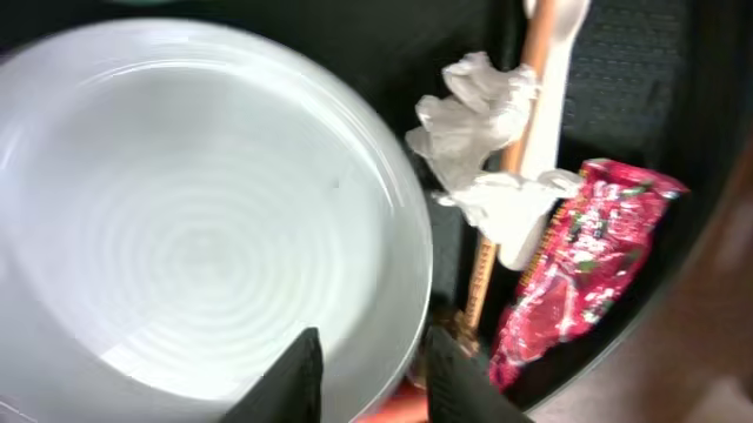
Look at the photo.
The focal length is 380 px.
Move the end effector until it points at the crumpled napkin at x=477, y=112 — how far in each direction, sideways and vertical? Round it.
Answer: Right 4 cm and up 4 cm
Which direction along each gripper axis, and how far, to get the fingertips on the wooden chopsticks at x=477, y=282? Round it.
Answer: Right 5 cm, down 4 cm and forward 9 cm
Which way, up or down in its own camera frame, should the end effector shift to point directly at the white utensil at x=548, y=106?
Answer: Up
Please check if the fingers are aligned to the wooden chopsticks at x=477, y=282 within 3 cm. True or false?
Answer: False
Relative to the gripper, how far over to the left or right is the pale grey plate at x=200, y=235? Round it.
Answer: Left 7 cm
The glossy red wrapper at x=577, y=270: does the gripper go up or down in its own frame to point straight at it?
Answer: Down
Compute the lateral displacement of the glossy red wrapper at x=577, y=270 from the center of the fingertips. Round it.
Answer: Right 10 cm
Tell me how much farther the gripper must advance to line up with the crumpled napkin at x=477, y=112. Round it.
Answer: 8 cm
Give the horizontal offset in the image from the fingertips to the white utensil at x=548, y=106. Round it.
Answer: Right 7 cm
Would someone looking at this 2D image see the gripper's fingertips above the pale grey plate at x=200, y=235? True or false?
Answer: False
